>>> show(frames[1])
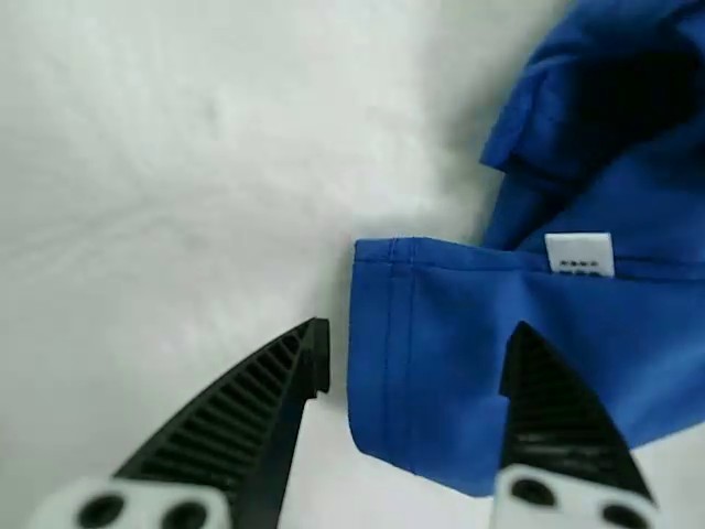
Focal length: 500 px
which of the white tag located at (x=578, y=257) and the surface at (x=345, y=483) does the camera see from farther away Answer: the surface at (x=345, y=483)
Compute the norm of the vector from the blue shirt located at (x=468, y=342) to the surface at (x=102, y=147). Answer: 11.7 centimetres
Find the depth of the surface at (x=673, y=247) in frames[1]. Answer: 11.8 centimetres
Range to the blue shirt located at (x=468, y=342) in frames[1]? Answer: 13.4 centimetres
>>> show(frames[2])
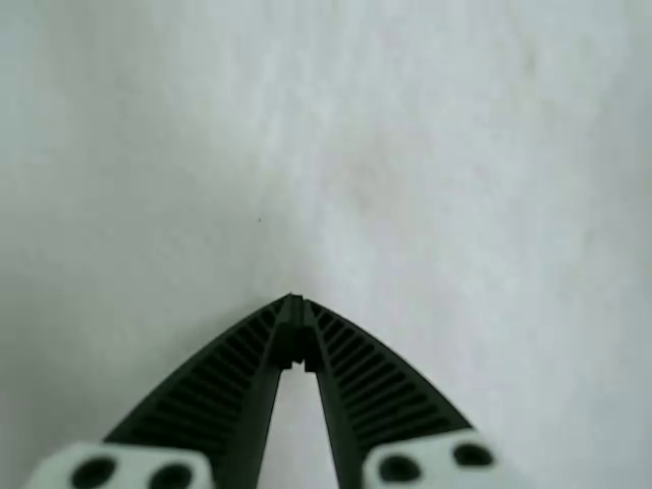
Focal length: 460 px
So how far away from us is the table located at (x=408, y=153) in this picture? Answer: 12.8 centimetres
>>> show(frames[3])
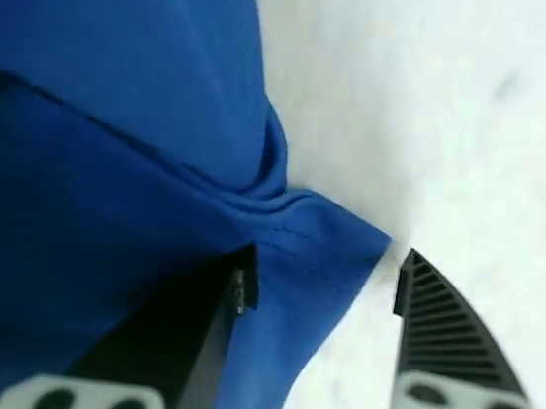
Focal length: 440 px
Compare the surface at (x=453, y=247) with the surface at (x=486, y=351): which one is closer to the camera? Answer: the surface at (x=486, y=351)
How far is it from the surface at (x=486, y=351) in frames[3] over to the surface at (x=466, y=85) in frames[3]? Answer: 6.0 centimetres
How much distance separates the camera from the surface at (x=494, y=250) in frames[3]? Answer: 12.0 centimetres
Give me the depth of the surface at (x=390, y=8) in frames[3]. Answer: 10.1 centimetres
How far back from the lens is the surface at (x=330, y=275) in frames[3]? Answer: 12.4 centimetres
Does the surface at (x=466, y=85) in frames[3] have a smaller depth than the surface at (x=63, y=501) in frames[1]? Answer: no
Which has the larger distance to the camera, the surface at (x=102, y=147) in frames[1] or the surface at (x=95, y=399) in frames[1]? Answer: the surface at (x=95, y=399) in frames[1]
